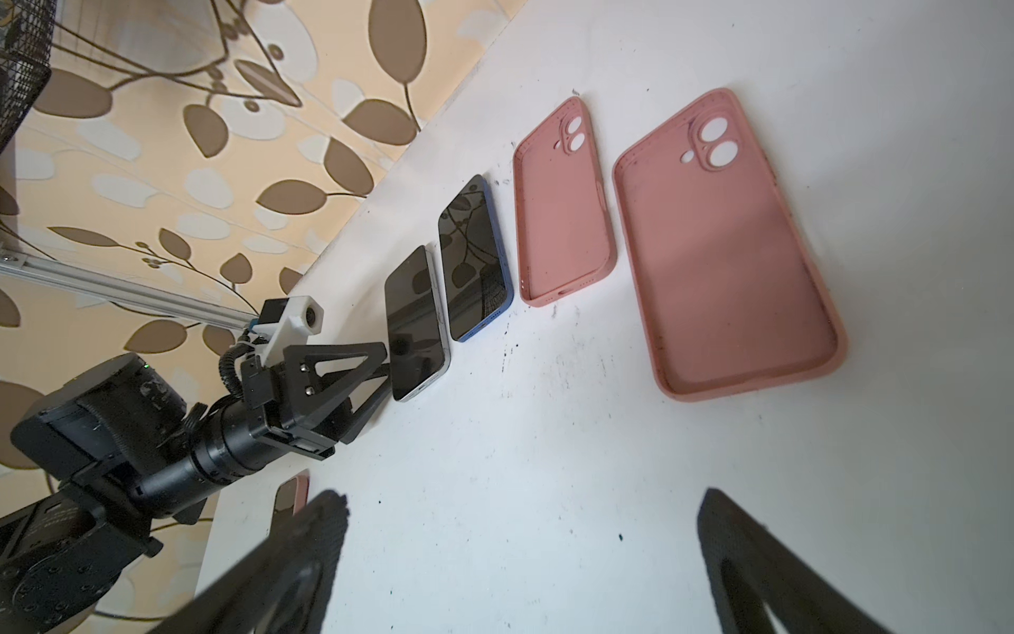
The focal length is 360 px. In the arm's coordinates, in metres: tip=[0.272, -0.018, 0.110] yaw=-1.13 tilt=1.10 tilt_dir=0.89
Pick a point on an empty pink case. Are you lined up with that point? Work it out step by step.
Empty pink case: pixel (724, 257)
Where the gripper would land if lowered vertically: (659, 504)
Gap right in the image ≈ 0.054 m
Gap up in the image ≈ 0.101 m
Image right, in the arm's axes = (cos(yaw), sin(yaw)) = (cos(-1.13), sin(-1.13)) = (0.427, -0.904)
Image up, in the arm's axes = (-sin(yaw), cos(yaw)) = (0.904, 0.427)
Move = gap right × image right + gap up × image up = 0.054 × (0.427, -0.904) + 0.101 × (0.904, 0.427) = (0.114, -0.006) m
Target = tip + move = (0.272, -0.018) + (0.114, -0.006) = (0.386, -0.024) m
Distance to move = √(0.114² + (-0.006)²) = 0.114 m
Lined up (within 0.02 m)? 0.114 ≥ 0.02, so no
